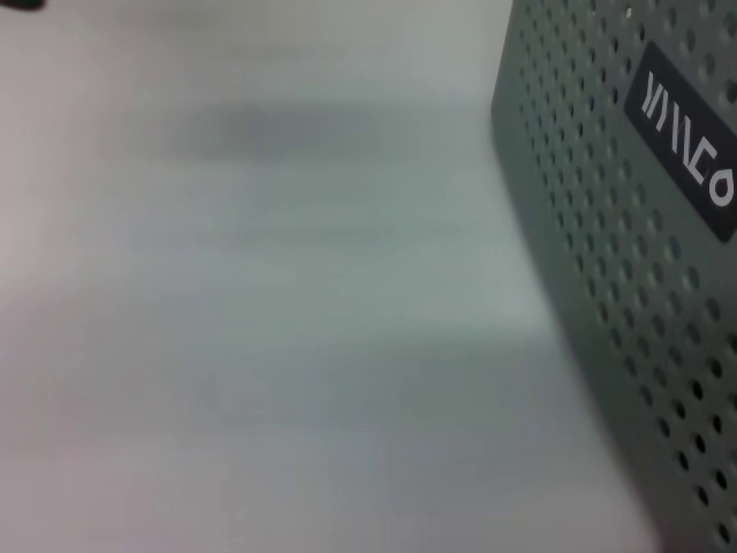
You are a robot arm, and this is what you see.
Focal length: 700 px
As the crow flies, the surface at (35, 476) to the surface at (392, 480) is 11 cm.
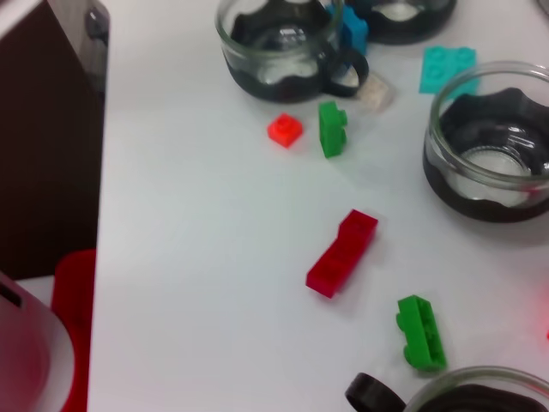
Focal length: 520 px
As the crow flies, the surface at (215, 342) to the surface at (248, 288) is 3 cm.
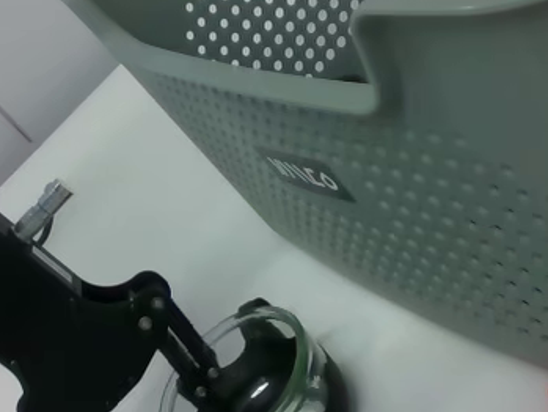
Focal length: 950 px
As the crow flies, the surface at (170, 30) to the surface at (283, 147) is 18 cm.
